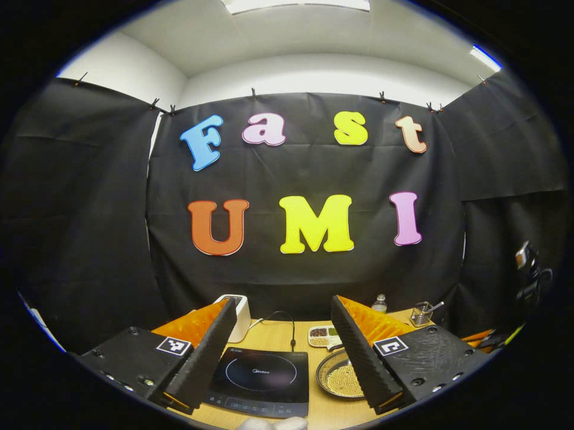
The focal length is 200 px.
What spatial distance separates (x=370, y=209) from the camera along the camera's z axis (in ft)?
2.712

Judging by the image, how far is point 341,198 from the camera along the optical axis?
0.824 meters

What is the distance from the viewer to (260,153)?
83.3 centimetres

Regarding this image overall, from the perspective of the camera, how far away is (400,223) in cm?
81.4

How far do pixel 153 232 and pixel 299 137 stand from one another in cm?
91.6

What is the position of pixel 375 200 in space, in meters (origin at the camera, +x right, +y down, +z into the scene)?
(0.415, -0.076, 0.826)

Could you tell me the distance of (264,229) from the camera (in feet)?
2.710

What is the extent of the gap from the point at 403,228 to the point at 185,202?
1.074 metres

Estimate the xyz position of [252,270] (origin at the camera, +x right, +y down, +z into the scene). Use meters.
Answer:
(-0.158, 0.283, 0.821)

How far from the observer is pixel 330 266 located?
817 millimetres

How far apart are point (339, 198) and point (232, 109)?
0.760 m

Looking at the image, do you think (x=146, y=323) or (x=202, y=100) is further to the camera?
(x=202, y=100)

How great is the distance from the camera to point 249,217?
0.828m

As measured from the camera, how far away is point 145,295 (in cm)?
66.5

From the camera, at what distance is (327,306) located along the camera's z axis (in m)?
0.808

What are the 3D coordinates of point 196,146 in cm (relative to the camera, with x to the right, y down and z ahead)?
(-46.2, -39.8, 84.3)

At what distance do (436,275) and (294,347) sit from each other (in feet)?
2.741

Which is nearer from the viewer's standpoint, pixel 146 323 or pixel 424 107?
pixel 146 323

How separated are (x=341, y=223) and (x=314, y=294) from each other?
1.295ft

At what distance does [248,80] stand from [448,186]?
57.32 inches
